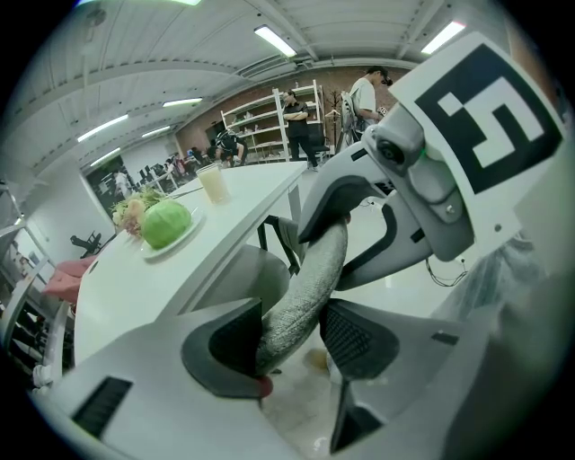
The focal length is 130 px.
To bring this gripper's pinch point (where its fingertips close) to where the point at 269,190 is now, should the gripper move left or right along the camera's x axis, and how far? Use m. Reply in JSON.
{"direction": "left", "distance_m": 0.050}

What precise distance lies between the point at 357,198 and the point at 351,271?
72 millimetres

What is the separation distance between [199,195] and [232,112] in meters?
4.831

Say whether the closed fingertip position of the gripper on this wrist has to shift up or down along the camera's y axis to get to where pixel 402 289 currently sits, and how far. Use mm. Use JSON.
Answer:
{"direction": "down", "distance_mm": 362}

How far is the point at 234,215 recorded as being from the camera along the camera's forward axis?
23.9 cm

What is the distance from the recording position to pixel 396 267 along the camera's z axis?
7.7cm

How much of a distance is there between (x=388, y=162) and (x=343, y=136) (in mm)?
1648

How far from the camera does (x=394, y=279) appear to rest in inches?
31.74

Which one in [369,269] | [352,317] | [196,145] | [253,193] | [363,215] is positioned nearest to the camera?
[352,317]

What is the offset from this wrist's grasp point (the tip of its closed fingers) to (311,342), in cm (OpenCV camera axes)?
(12.3, 58.0, 52.0)

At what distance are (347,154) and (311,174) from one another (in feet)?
8.966

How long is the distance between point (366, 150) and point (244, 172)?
49.6cm

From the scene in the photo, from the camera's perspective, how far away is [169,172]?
3.187m

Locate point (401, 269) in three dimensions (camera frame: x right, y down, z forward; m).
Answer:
(0.078, 0.026, 0.076)

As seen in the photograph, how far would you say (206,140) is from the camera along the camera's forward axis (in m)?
3.912

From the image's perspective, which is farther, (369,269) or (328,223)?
(328,223)

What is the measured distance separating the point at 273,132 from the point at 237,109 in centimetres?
138.2

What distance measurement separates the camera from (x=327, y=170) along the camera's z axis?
0.112 metres

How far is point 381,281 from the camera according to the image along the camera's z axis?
82.6cm

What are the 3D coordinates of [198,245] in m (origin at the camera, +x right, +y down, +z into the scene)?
(-0.140, 0.023, 0.187)

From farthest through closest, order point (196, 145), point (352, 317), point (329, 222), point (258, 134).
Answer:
point (196, 145), point (258, 134), point (329, 222), point (352, 317)

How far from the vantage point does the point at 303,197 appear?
74.59 inches

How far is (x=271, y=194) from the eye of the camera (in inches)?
11.65

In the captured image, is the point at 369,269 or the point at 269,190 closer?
the point at 369,269

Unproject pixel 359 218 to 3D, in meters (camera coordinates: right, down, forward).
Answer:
(0.769, -0.133, 1.347)

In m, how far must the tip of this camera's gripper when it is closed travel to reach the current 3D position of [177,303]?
0.149

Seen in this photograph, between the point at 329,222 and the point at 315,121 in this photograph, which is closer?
the point at 329,222
